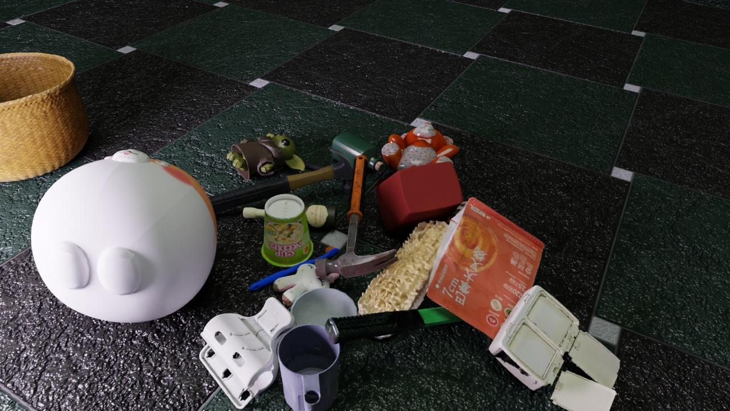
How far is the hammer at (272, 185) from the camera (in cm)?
106.8
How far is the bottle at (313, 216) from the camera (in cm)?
103.7
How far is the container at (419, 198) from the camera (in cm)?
105.2
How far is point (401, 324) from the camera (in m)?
0.776
